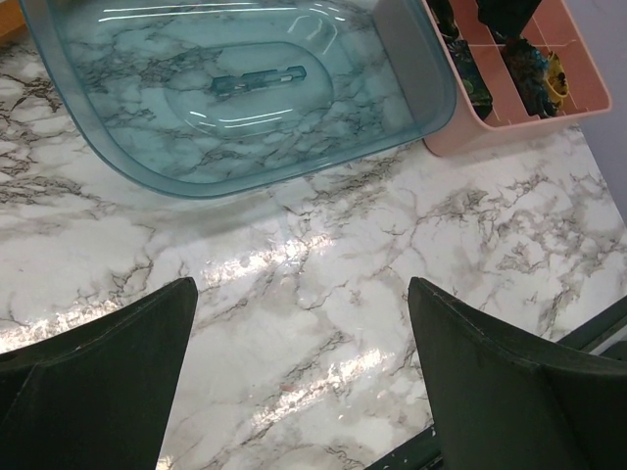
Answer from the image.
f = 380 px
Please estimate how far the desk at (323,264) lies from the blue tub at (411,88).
~24.7 centimeters
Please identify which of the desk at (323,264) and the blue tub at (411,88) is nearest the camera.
the desk
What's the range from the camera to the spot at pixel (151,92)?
~34.0 centimeters
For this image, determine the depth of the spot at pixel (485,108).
~42.1 centimeters
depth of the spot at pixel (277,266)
~34.8 centimeters
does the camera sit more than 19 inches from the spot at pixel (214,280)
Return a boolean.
false
